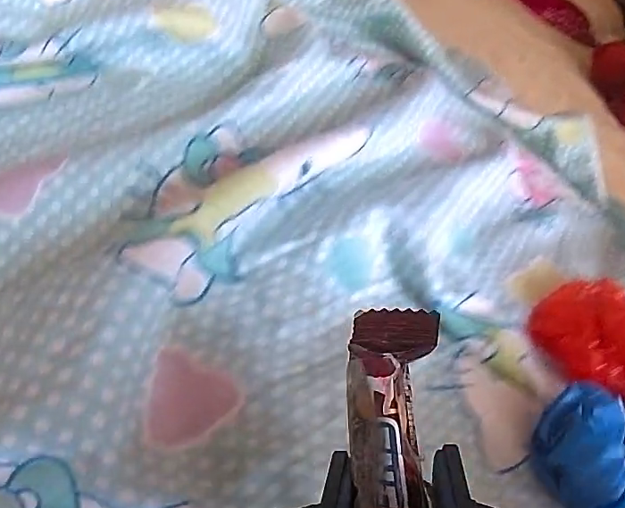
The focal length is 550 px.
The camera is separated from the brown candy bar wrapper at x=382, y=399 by 11.2 cm.
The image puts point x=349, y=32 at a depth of 37.9 cm.
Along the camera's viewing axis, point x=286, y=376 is 17.3 cm out.
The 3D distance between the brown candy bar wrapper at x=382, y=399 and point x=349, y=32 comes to 32.9 cm.
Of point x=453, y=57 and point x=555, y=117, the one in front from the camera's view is point x=555, y=117.
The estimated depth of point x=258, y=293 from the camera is 19.3 cm.
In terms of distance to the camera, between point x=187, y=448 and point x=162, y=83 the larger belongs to point x=162, y=83.
